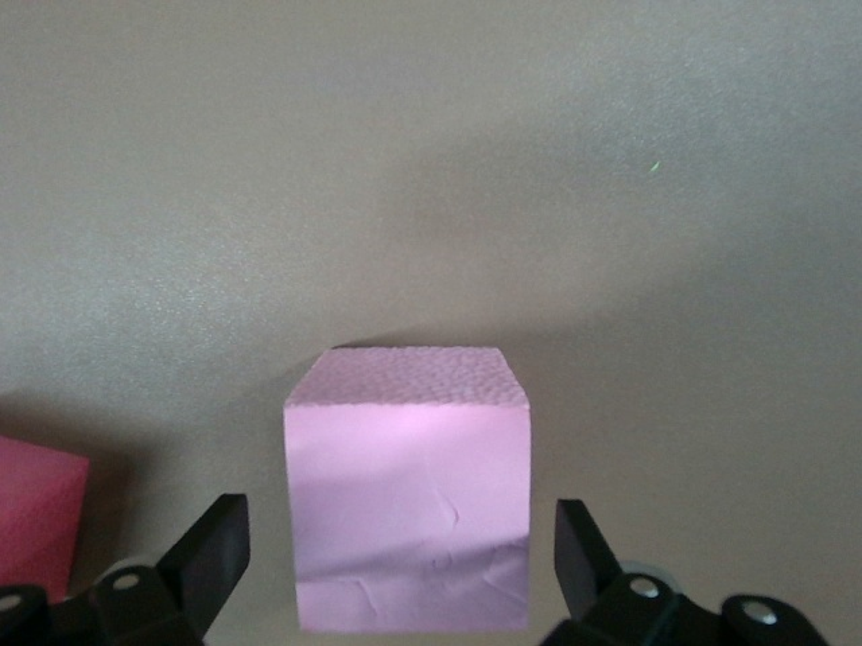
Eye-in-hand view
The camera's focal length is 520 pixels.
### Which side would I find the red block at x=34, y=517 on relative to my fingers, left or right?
left

